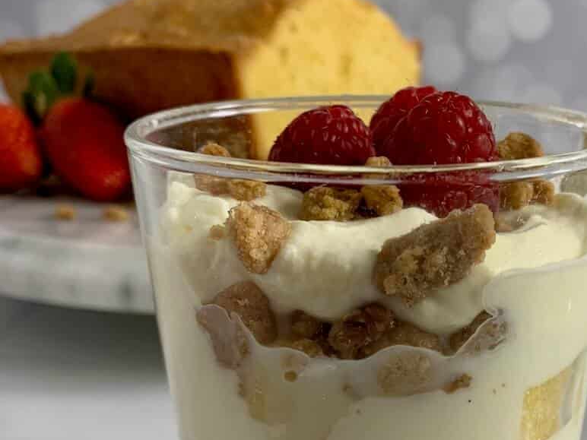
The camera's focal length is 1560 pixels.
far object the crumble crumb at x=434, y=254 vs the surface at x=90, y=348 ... surface at x=90, y=348
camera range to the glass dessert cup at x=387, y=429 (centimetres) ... 24.6
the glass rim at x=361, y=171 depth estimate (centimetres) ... 23.0
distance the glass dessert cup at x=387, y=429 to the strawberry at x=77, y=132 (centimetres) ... 27.1
